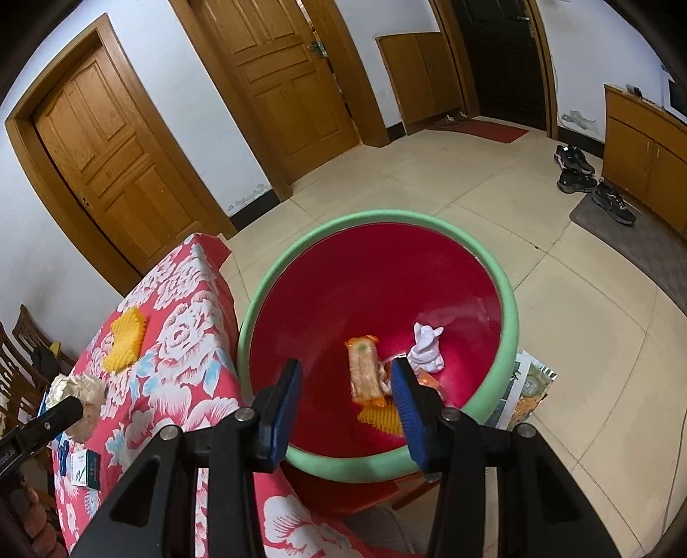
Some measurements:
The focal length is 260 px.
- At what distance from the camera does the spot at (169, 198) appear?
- 145cm.
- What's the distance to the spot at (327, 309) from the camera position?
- 33cm.
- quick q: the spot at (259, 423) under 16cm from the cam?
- Yes.
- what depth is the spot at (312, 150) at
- 182cm.
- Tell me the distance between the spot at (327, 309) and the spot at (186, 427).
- 22cm.
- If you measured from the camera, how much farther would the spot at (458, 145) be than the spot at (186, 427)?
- 131cm.
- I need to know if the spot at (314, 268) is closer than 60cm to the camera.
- Yes.
